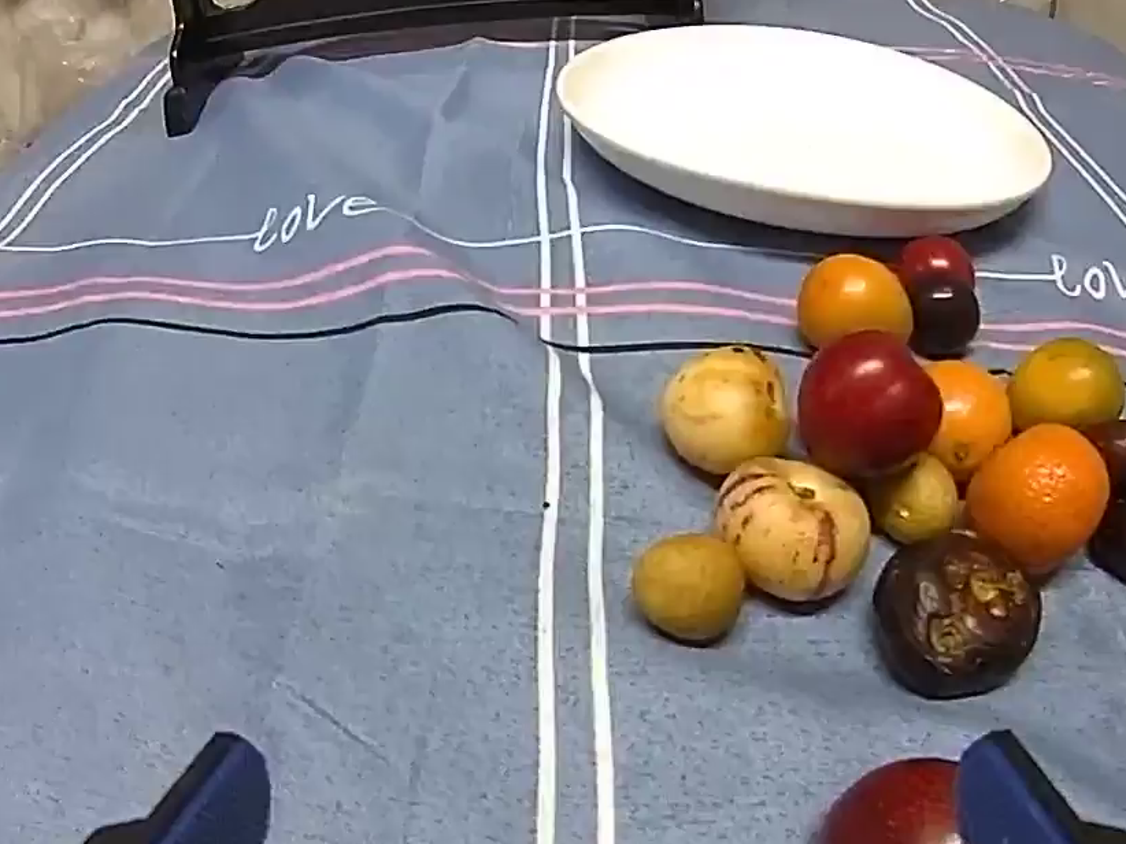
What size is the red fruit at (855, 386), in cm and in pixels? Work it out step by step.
True span ≈ 3.7 cm
Edge pixels: (833, 341), (896, 467)
Apparent span = √((896 - 833)² + (467 - 341)²) = 141 px
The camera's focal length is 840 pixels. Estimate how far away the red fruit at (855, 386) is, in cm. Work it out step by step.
Depth = focal length × true span / apparent span = 840 × 3.7 / 141 = 22.0 cm
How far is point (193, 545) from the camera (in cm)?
22.7
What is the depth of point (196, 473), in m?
0.25
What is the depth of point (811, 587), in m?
0.21
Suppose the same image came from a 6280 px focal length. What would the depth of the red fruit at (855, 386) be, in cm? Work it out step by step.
Depth = focal length × true span / apparent span = 6280 × 3.7 / 141 = 164.8 cm
